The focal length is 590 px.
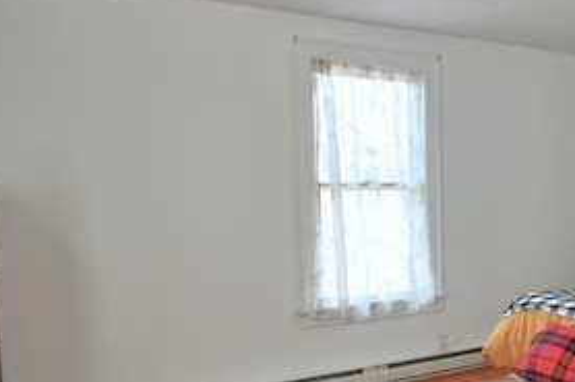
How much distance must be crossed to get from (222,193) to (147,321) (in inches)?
32.8

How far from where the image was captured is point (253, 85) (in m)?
3.70

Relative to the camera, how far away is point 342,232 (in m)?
3.75

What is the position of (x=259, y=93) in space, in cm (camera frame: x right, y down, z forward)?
(-13, -56, 371)

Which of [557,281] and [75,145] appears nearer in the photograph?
[75,145]

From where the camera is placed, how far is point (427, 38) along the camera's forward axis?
408 cm

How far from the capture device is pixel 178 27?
3579mm

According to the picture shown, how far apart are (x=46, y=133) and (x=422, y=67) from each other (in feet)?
7.49

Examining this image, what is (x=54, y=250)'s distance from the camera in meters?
3.35

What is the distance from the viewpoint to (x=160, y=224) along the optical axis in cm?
352

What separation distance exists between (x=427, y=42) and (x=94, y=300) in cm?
264

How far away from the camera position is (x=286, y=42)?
3.76 meters

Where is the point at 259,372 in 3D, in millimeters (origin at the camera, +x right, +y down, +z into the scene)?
(-156, 1123, 3627)

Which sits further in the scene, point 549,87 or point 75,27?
point 549,87

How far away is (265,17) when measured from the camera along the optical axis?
373 centimetres

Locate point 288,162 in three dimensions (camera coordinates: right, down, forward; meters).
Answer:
(0.03, -0.17, 3.73)

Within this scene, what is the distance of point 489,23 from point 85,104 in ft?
8.05

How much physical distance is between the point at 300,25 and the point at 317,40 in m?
0.13

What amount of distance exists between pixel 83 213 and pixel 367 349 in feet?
6.15

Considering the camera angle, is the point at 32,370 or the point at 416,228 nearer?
the point at 32,370

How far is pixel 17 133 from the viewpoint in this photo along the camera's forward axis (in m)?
3.33
